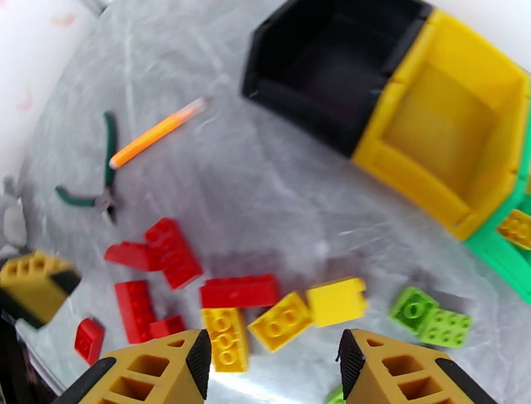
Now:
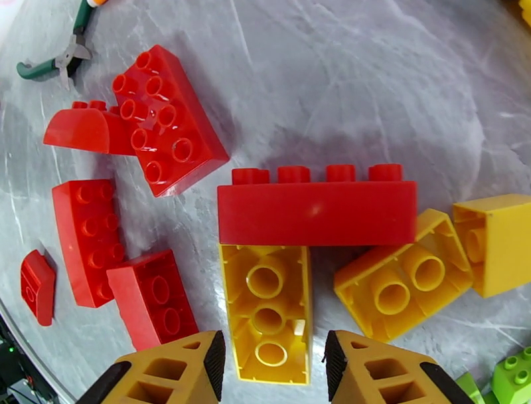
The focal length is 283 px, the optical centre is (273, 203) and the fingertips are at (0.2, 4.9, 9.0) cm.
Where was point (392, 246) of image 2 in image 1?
[268, 306]
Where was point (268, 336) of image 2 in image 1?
[225, 349]
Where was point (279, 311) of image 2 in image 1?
[229, 337]
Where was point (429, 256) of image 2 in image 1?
[287, 311]
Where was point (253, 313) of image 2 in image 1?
[217, 339]
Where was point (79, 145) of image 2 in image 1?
[131, 265]
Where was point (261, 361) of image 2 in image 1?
[222, 362]
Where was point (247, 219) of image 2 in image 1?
[211, 298]
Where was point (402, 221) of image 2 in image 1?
[269, 296]
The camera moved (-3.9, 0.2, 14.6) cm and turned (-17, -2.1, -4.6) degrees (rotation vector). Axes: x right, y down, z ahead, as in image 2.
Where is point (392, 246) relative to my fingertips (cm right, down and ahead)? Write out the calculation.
In image 1: (268, 306)
Lens distortion: too large to triangulate
Estimated depth ≈ 9.0 cm
Right of the camera ≈ 4.1 cm
Down from the camera ≈ 1.5 cm
From the fingertips = (right, down, depth) - fingertips = (4.1, 1.5, 9.0) - (0.2, 4.9, 9.0) = (3.9, -3.4, 0.0) cm
Would the fingertips close on that exact spot? no
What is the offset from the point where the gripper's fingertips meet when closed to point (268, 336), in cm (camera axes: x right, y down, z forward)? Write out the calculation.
In image 1: (225, 349)
Lens distortion: too large to triangulate
Estimated depth ≈ 10.3 cm
Right of the camera ≈ -0.2 cm
Down from the camera ≈ 5.3 cm
From the fingertips = (right, down, depth) - fingertips = (-0.2, 5.3, 10.3) - (0.2, 4.9, 9.0) = (-0.4, 0.4, 1.3) cm
Would the fingertips close on that exact spot? maybe
